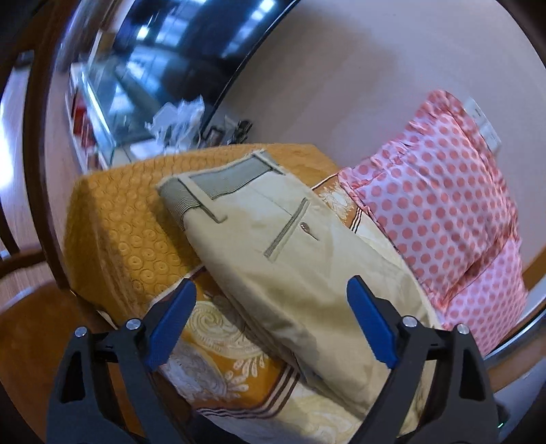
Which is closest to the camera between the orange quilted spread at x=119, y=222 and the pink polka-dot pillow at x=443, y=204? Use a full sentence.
Between the orange quilted spread at x=119, y=222 and the pink polka-dot pillow at x=443, y=204, the one closer to the camera is the orange quilted spread.

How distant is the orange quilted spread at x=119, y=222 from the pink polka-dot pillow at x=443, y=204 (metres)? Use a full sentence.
The orange quilted spread at x=119, y=222 lies at a distance from the pink polka-dot pillow at x=443, y=204 of about 0.607 metres.

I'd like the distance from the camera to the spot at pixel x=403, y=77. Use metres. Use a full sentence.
The estimated depth of the spot at pixel x=403, y=77 from the camera is 0.420 metres.

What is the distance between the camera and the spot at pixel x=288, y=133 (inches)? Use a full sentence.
The z-distance from the camera to the spot at pixel x=288, y=133 is 25.4 inches.

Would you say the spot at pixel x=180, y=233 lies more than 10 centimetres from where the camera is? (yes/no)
yes

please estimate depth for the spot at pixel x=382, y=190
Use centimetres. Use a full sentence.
In camera coordinates, the spot at pixel x=382, y=190 has a depth of 45.8 centimetres.

